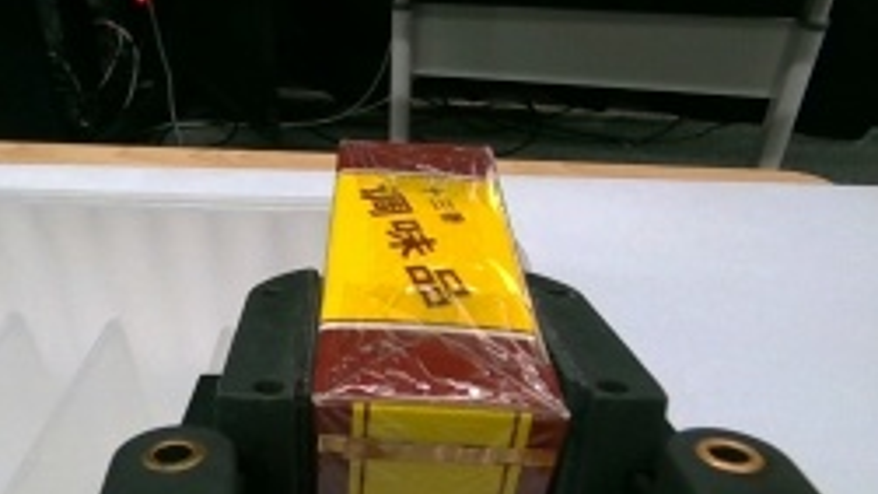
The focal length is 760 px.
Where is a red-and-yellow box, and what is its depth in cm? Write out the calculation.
Pixel: (439, 404)
Endpoints: (319, 435), (560, 438)
Size in the image = sqrt((560 - 319)**2 + (438 - 435)**2) = 241 px
True size ~ 2.4 cm
Depth = focal length * true size / size in the image = 760 * 2.4 / 241 = 7.6 cm
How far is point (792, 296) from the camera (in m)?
0.287
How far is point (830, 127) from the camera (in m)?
1.966
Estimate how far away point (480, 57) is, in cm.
161.9
